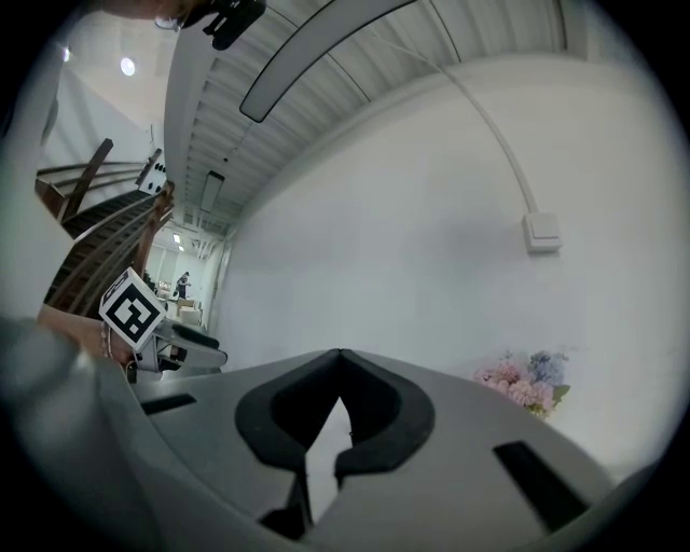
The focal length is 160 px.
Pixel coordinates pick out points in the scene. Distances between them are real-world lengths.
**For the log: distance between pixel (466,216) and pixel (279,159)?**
202.6 cm

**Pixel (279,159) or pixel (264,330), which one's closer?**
pixel (264,330)

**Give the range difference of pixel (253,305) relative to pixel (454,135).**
75.5 cm

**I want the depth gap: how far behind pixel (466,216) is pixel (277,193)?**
115.3 cm

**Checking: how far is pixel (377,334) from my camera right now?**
48.8 cm

